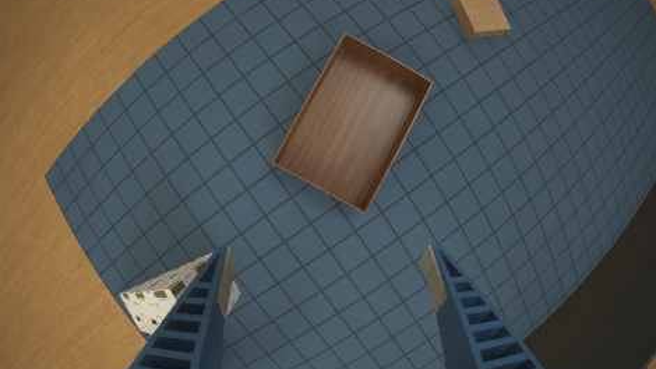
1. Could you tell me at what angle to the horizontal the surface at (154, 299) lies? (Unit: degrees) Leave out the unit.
37
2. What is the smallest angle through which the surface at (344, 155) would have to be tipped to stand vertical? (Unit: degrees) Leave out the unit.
90
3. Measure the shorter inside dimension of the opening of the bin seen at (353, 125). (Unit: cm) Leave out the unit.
10
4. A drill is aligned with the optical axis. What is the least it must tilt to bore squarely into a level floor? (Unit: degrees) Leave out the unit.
3
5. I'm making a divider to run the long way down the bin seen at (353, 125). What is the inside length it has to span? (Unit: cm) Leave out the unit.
15
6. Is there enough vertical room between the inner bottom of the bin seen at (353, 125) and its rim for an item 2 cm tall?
Yes.
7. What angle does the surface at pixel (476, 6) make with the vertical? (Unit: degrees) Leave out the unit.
90
